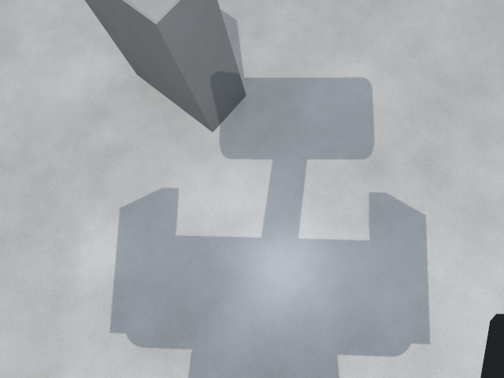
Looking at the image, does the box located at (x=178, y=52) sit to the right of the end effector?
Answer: No
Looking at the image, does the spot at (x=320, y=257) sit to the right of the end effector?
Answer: Yes
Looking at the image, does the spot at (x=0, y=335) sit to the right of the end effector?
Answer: No
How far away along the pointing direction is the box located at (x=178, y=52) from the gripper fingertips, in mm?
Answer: It's 131 mm.
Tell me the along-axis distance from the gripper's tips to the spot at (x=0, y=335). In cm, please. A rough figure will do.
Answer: Something like 13 cm.
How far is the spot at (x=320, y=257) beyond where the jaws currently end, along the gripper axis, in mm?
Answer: 148 mm or so.
